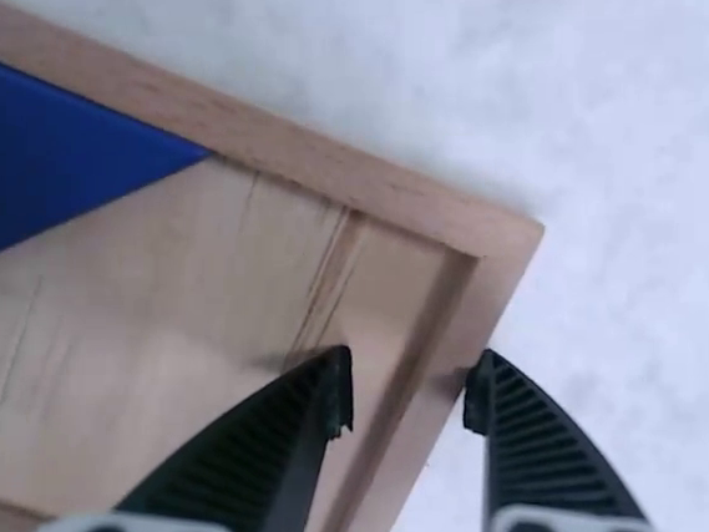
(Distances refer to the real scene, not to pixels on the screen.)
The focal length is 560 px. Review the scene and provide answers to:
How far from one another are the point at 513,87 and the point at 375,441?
0.271 feet

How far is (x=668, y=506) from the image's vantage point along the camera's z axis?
13.6 centimetres

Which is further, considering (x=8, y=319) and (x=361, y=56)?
(x=8, y=319)

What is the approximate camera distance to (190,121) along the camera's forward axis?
4.00 inches

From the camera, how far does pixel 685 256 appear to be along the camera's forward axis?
0.11 m

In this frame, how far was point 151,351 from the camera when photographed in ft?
0.41

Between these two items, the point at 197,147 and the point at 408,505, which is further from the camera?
the point at 408,505

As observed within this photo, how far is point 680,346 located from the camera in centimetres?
12.0

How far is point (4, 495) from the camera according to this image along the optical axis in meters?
0.14

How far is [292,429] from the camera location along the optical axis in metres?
0.10

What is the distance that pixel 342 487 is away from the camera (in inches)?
5.39

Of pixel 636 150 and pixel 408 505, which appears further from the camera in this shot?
pixel 408 505

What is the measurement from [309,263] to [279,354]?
23 millimetres

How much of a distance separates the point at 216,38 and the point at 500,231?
0.06m

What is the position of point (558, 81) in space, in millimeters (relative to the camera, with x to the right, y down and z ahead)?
(37, -33, 100)

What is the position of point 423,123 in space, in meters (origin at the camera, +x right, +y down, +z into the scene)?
(0.013, -0.026, 0.103)

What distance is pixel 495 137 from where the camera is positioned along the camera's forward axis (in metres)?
0.10

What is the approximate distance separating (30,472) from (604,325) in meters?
0.14

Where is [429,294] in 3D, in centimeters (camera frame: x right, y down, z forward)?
(1.6, 0.6, 11.7)

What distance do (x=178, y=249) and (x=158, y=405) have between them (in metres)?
0.04
